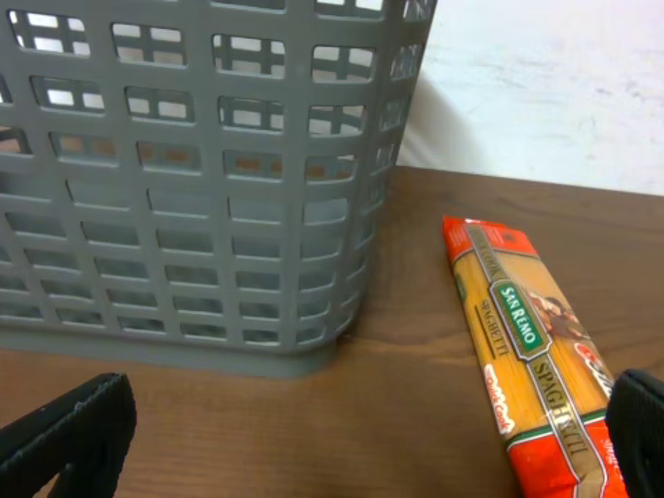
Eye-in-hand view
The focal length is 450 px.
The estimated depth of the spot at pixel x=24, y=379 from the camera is 11.7 inches.
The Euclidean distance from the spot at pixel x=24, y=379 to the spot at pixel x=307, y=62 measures 10.6 inches.
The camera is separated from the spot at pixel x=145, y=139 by 7.5 inches.
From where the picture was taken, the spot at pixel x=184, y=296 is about 10.1 inches away.
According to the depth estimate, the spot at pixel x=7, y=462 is 2.6 inches from the camera.
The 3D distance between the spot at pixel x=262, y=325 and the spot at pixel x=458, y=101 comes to 16.7 inches.
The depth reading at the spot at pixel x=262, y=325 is 10.3 inches.
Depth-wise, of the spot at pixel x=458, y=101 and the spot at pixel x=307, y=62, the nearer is the spot at pixel x=307, y=62.
